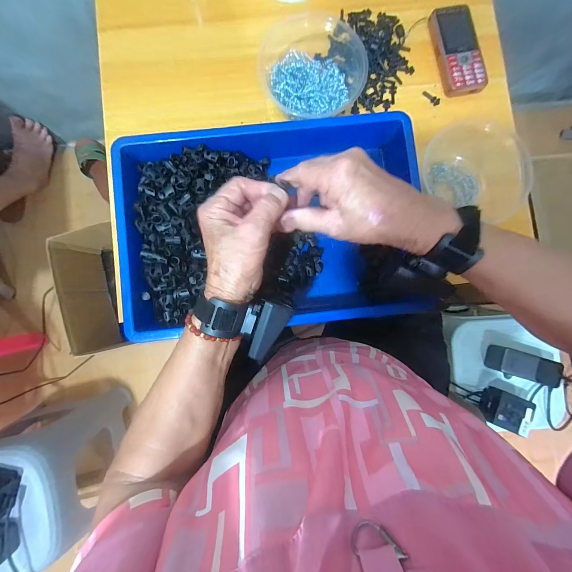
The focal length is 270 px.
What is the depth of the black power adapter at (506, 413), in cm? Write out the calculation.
Edge pixels: (481, 393), (533, 415)
Real size across the line of sight ≈ 11.9 cm
Size in the image = √((533 - 481)² + (415 - 393)²) = 56 px
Distance = focal length × real size / size in the image = 270 × 11.9 / 56 = 57.4 cm
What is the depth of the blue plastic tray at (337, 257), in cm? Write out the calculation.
Edge pixels: (113, 221), (419, 186)
Real size across the line of sight ≈ 40.1 cm
Size in the image = √((419 - 113)² + (221 - 186)²) = 308 px
Distance = focal length × real size / size in the image = 270 × 40.1 / 308 = 35.2 cm
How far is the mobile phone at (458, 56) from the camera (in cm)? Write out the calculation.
Edge pixels: (446, 7), (468, 94)
Real size across the line of sight ≈ 13.2 cm
Size in the image = √((468 - 446)² + (94 - 7)²) = 90 px
Distance = focal length × real size / size in the image = 270 × 13.2 / 90 = 39.6 cm
